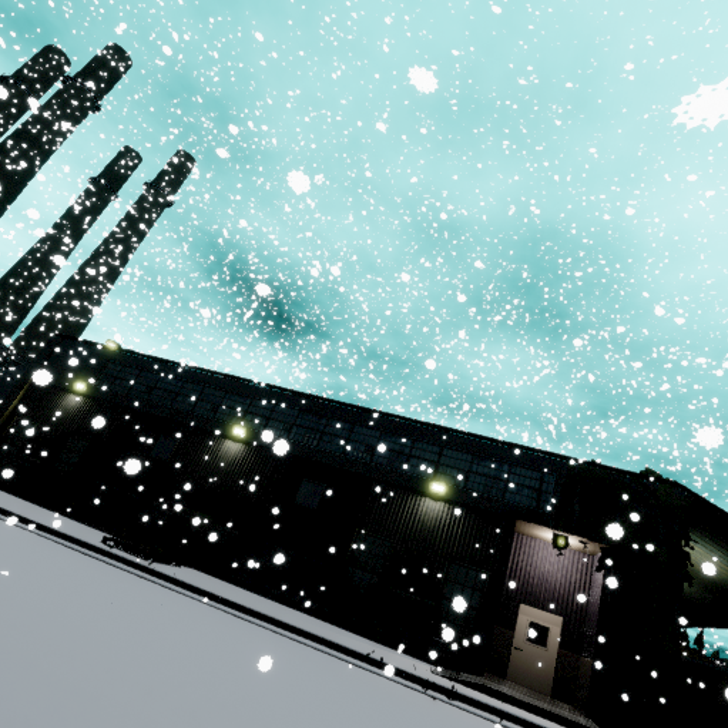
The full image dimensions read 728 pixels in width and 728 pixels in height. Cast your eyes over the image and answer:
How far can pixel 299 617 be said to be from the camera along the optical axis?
1439 centimetres

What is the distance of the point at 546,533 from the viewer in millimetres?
15627

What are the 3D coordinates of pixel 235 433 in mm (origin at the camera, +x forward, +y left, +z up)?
(20279, 5491, -3181)

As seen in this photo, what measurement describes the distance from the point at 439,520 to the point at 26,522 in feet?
44.3

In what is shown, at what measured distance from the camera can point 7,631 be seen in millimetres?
5835

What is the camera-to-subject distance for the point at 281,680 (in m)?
7.73

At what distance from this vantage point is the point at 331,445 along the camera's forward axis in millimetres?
19084

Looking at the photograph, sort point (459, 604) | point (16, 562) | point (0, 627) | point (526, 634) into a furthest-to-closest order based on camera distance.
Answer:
point (526, 634) > point (16, 562) > point (0, 627) > point (459, 604)

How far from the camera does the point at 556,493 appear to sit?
15777 millimetres

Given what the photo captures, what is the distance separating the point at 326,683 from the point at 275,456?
11275 millimetres

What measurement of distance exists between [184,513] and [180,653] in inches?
493

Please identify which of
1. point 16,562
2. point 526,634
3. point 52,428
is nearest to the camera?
point 16,562

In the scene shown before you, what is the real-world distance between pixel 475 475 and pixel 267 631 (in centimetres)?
892

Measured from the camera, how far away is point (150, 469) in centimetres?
2043

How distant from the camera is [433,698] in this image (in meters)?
10.4

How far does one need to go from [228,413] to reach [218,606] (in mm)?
9808

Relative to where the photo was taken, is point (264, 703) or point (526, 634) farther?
point (526, 634)

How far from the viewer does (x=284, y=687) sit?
7.39 m

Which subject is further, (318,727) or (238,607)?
(238,607)

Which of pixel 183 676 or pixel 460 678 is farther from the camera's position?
pixel 460 678

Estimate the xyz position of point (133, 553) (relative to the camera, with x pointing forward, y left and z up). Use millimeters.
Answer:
(15800, 7677, -6478)

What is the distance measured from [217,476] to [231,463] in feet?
2.47

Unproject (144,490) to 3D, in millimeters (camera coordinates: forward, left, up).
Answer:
(19974, 9200, -5516)
